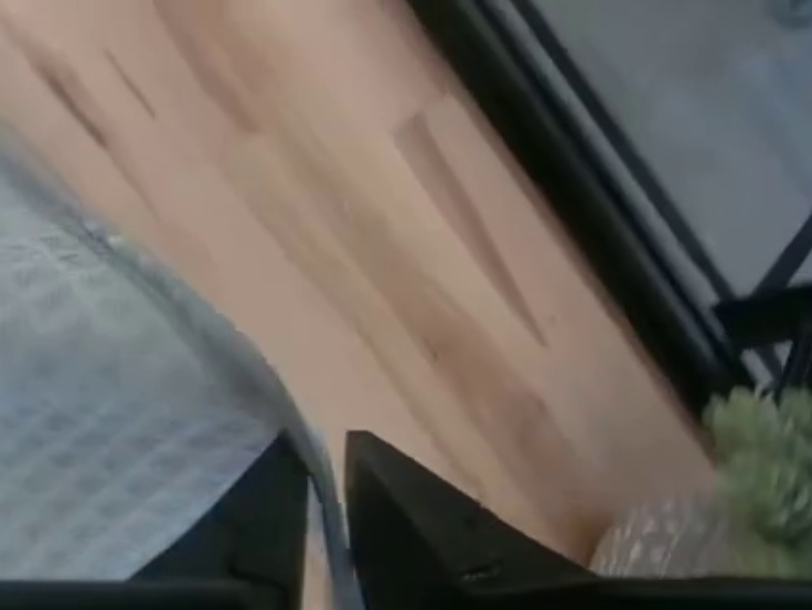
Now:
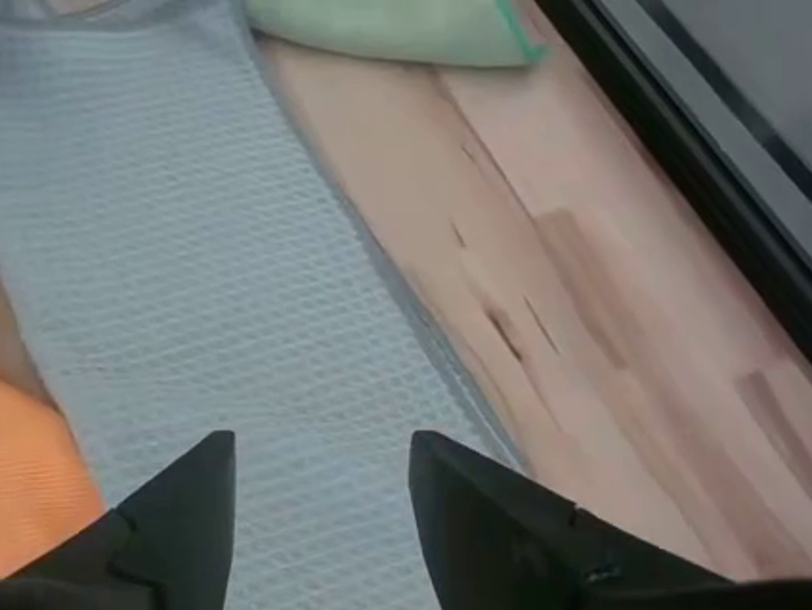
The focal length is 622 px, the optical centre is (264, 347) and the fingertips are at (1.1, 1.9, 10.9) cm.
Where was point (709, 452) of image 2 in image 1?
[370, 227]
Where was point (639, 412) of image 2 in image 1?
[283, 193]
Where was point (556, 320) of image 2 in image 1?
[154, 73]
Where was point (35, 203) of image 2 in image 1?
out of view
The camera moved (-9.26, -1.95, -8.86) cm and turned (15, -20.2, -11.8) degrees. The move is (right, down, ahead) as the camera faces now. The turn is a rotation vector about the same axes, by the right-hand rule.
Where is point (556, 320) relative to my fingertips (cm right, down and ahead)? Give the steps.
Match in image 1: (154, 73)
Lens distortion: small
Corrected for the turn = (154, 73) rotated by (-15, 20.2, 11.8) degrees = (414, 256)
Shift in x = 414 - 556 = -142 px
Pixels from centre = 414 - 264 = 150 px
Depth = (focal length * move right - pixels from centre * move ahead) / shift = (622 * (-9.26) - 150 * (-8.86)) / (-142) = (-5759.72 - (-1329)) / (-142) = -4430.72 / (-142) = 31.2 cm
Right of the camera = (x - centre x) * depth / focal length = (556 - 264) * 31.2 / 622 = 14.6 cm
Down from the camera = (y - centre y) * depth / focal length = (320 - 347) * 31.2 / 622 = -1.4 cm
From the fingertips = (right, down, depth) - fingertips = (14.6, -1.4, 31.2) - (1.1, 1.9, 10.9) = (13.5, -3.3, 20.3) cm
Between the fingers? no
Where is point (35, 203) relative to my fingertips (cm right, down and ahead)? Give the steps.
Match in image 1: out of view, so can't triangulate
Depth ~ 30.4 cm
Right of the camera = (x - centre x) * depth / focal length = (35 - 264) * 30.4 / 622 = -11.2 cm
Down from the camera = (y - centre y) * depth / focal length = (203 - 347) * 30.4 / 622 = -7.0 cm
From the fingertips = (right, down, depth) - fingertips = (-11.2, -7.0, 30.4) - (1.1, 1.9, 10.9) = (-12.3, -8.9, 19.5) cm
Between the fingers? no
